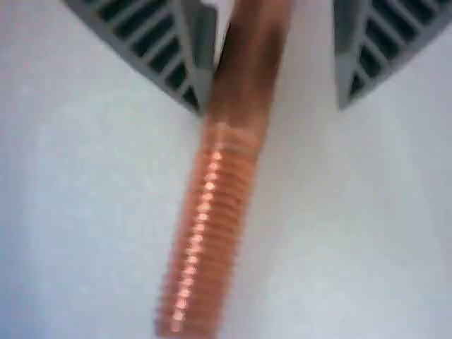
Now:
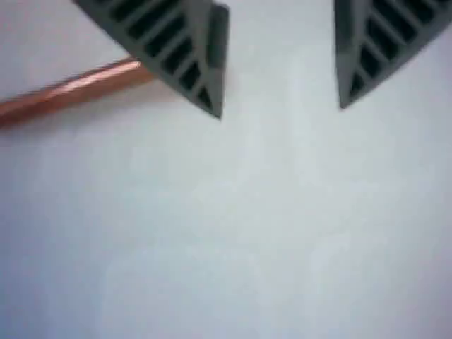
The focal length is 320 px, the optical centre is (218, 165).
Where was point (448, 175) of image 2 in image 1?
out of view
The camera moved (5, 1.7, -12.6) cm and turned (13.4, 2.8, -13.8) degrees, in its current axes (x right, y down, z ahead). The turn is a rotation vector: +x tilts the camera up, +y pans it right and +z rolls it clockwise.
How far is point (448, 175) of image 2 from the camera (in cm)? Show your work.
Match in image 1: out of view, so can't triangulate
Depth by eye ~ 21.8 cm
